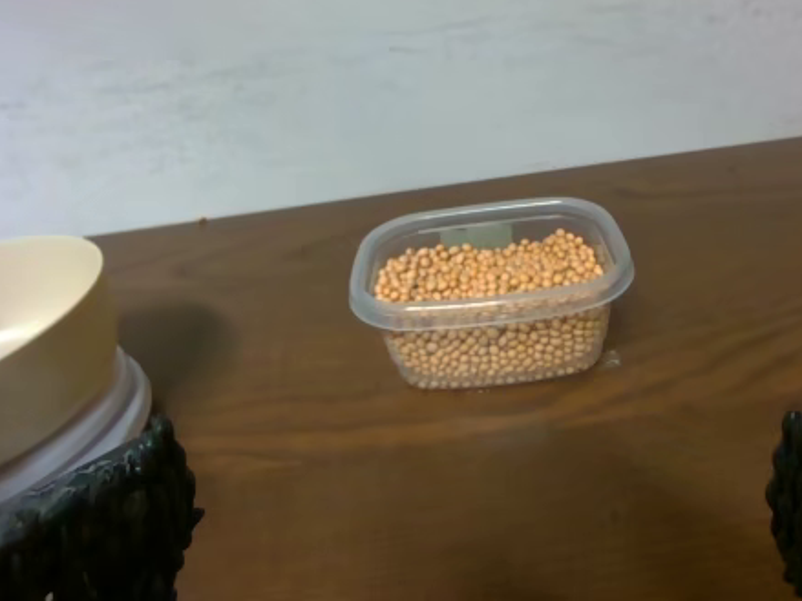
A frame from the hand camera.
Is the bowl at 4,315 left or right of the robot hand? Left.
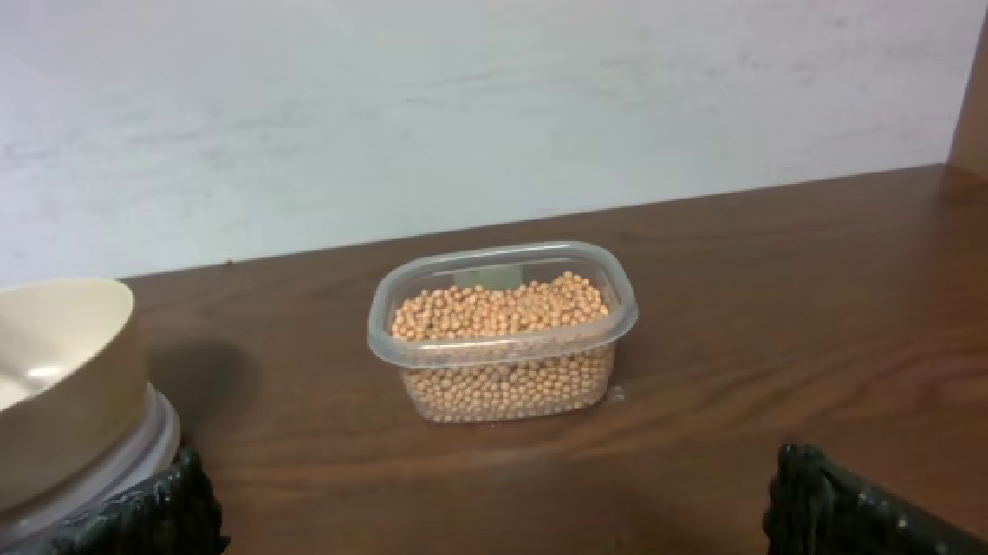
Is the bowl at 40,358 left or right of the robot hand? Left.
